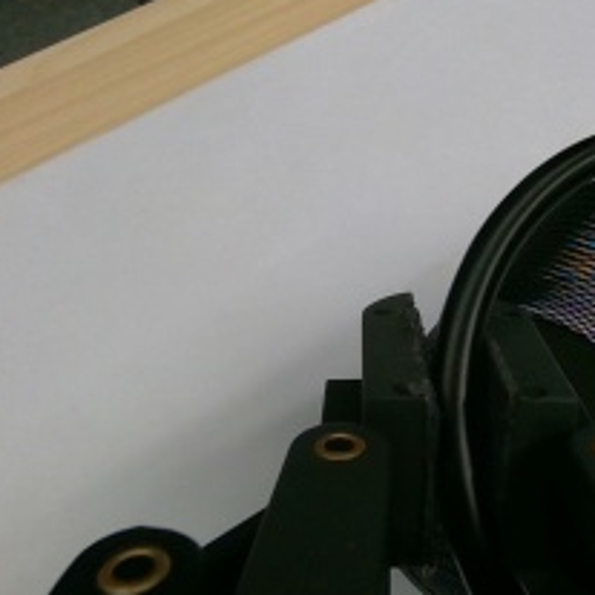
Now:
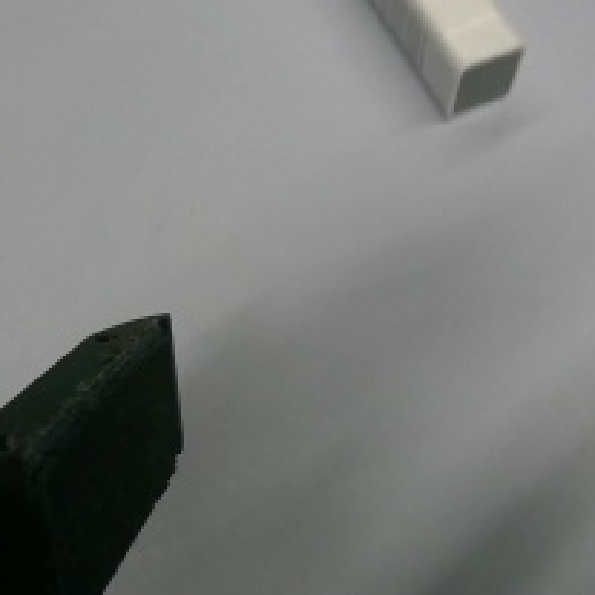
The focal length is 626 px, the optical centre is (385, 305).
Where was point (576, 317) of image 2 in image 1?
out of view
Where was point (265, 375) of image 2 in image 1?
out of view
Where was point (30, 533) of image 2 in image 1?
on the gripper
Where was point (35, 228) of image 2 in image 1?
out of view
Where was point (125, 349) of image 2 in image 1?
on the gripper
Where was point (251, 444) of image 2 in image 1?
out of view
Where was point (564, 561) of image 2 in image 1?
out of view
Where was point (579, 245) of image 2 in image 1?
out of view
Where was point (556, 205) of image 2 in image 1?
out of view
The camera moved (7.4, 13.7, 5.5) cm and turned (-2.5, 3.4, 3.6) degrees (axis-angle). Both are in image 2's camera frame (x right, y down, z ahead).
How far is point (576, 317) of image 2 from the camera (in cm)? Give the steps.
Same point in image 1: out of view, so can't triangulate
Estimated depth ≈ 14.6 cm
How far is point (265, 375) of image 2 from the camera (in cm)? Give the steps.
Same point in image 1: out of view, so can't triangulate
Estimated depth ≈ 13.9 cm
